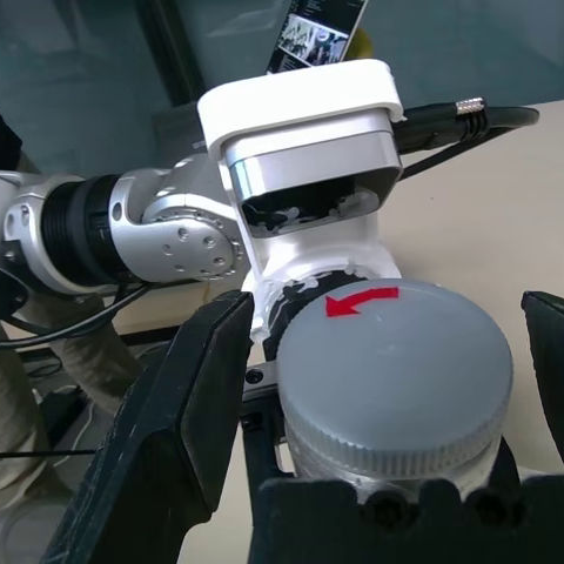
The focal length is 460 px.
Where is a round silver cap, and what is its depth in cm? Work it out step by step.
Location: (396, 367)
Opposite edges: (280, 386), (511, 372)
Size in the image = √((511 − 280)² + (386 − 372)²) = 231 px
Real size ≈ 4.7 cm
Depth = focal length × real size / size in the image = 460 × 4.7 / 231 = 9.4 cm
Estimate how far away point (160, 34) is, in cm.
87.1
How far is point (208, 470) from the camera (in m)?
0.084
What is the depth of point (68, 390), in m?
1.088
